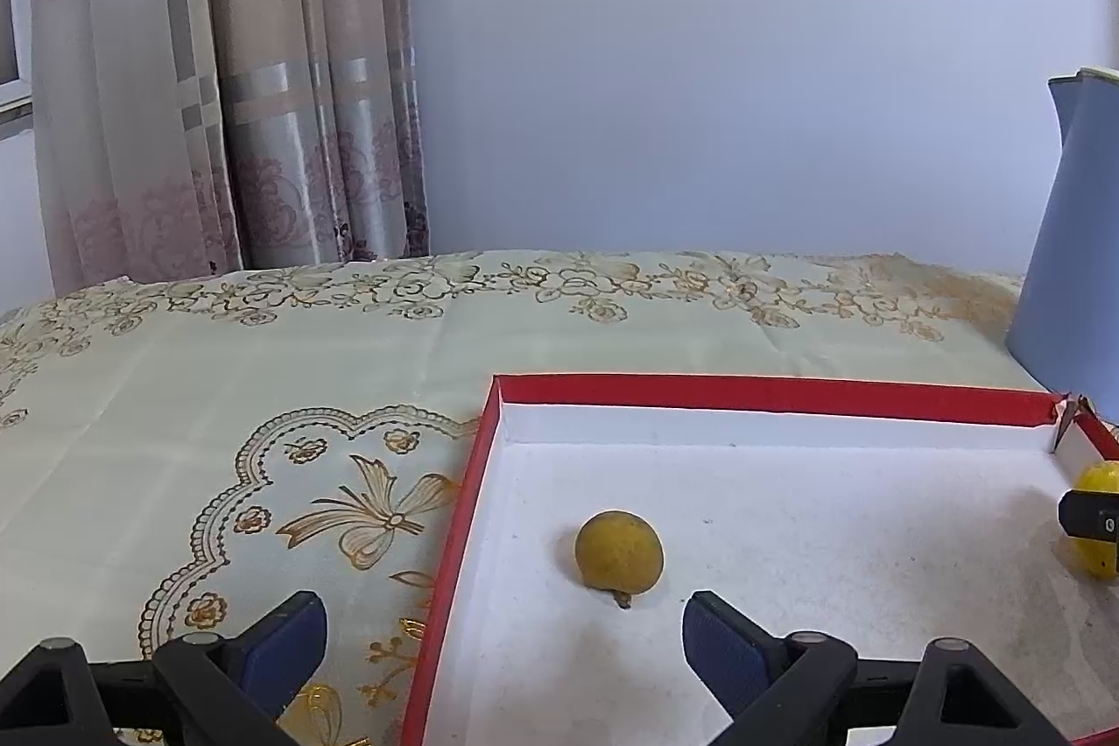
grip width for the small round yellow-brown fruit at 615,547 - 32 mm
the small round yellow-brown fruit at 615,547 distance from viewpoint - 215 mm
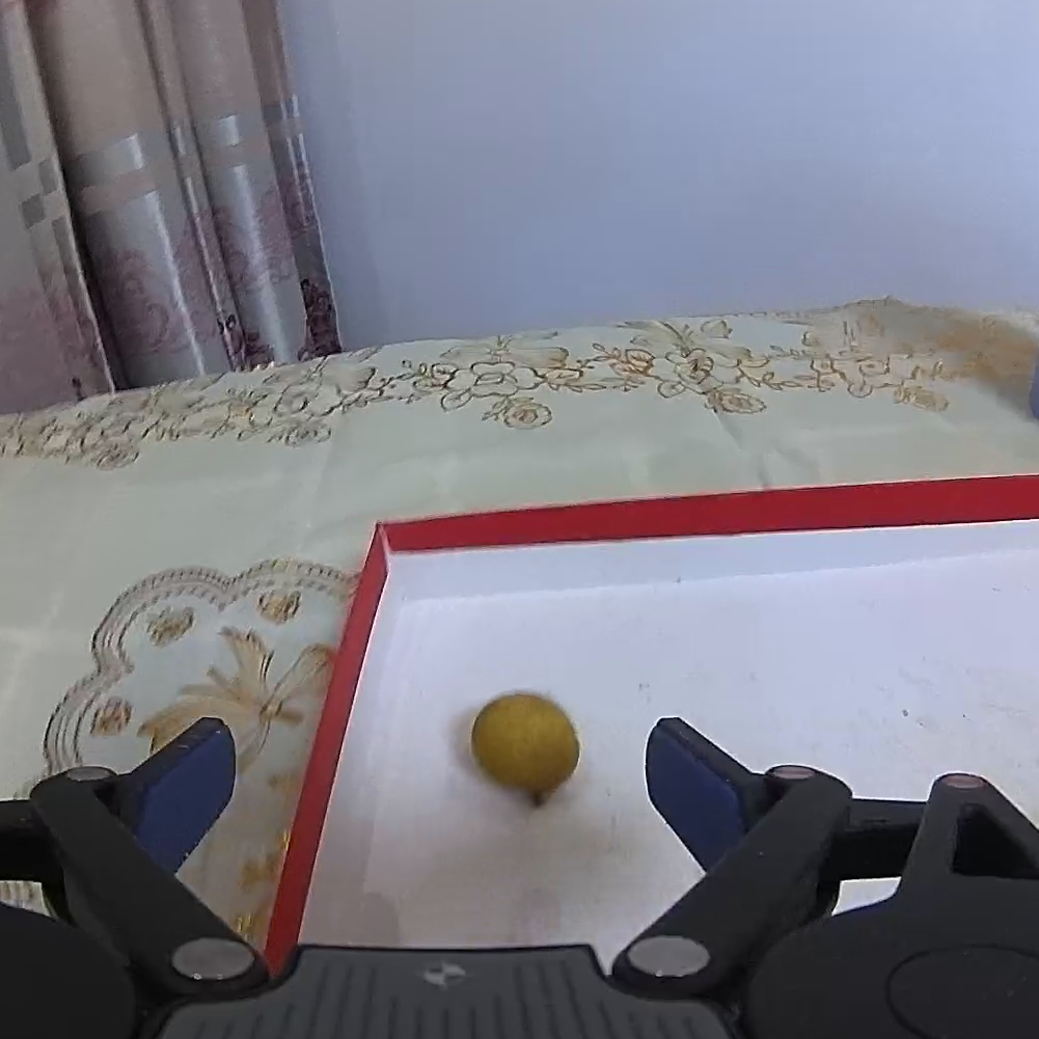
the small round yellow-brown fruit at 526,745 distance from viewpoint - 209 mm
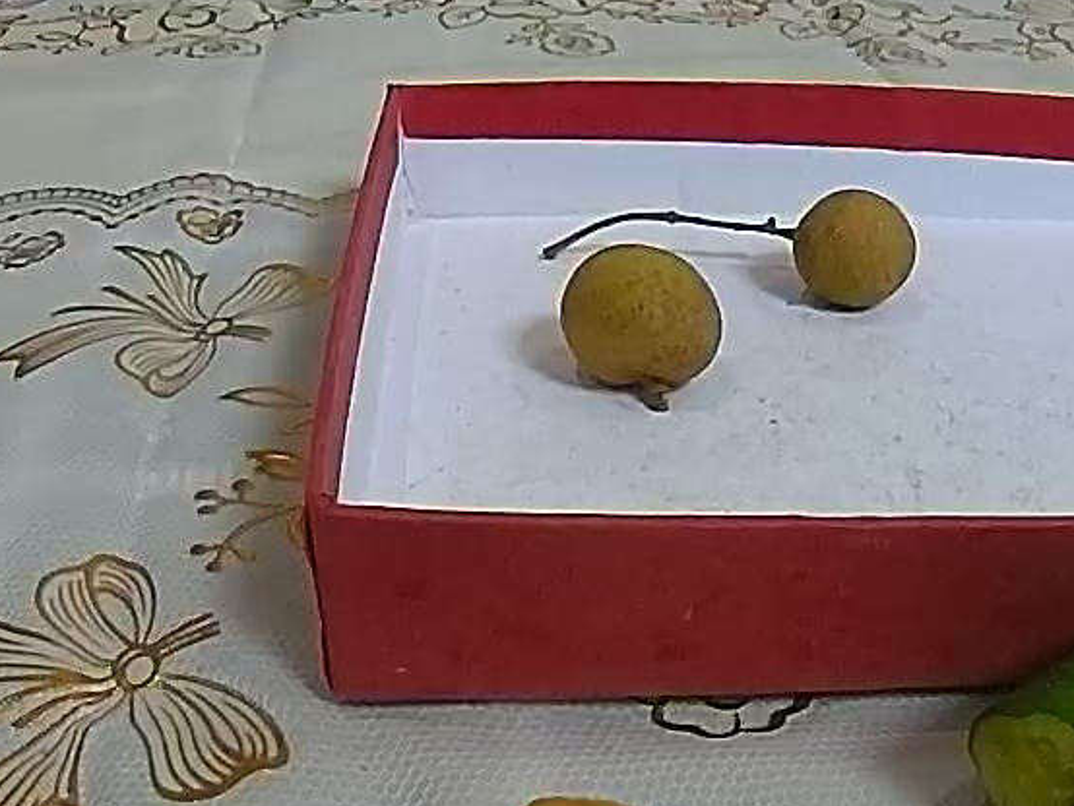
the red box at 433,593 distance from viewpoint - 199 mm
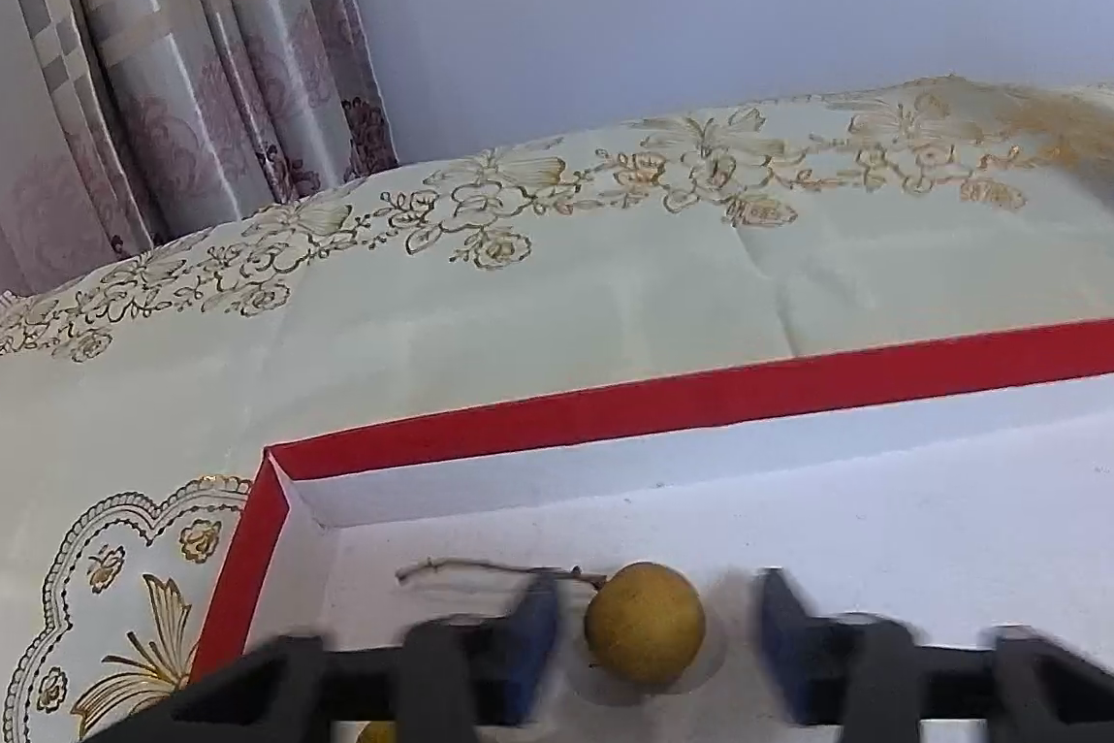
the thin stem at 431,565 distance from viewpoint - 194 mm
